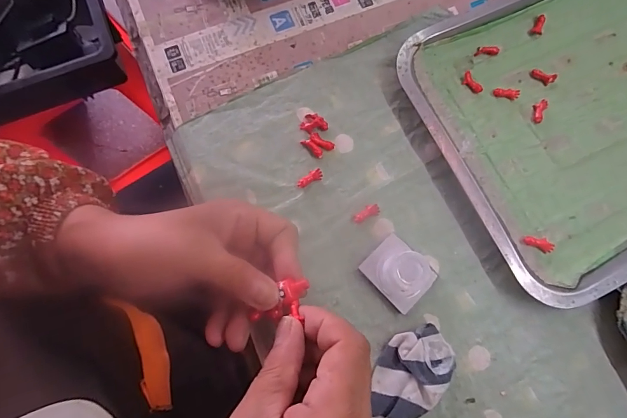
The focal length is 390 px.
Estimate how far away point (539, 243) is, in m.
0.32
